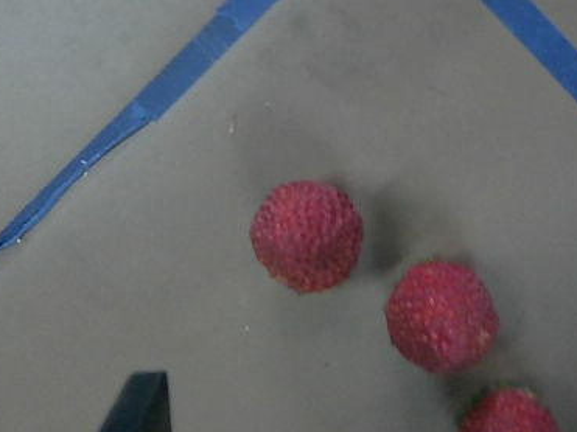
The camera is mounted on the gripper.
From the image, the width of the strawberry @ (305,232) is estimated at 0.03 meters.
